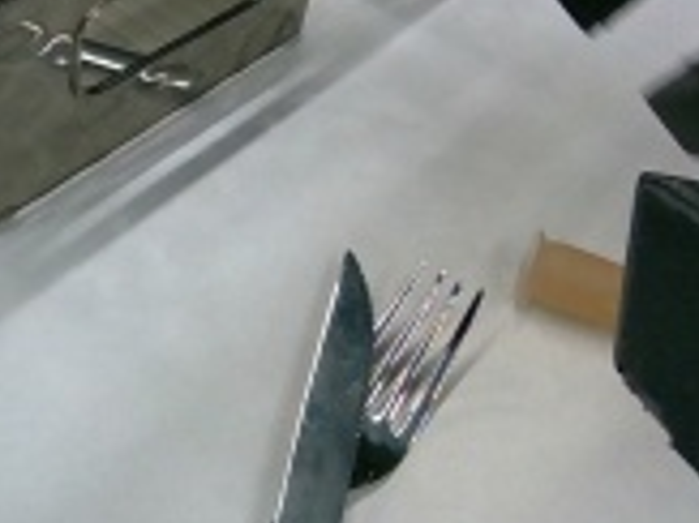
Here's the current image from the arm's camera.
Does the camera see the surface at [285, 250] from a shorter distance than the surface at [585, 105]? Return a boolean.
true
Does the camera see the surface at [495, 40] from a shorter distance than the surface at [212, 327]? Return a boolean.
false
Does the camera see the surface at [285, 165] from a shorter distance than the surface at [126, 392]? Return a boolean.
false
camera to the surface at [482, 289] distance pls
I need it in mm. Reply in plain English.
In camera coordinates, the surface at [482, 289] has a depth of 252 mm.
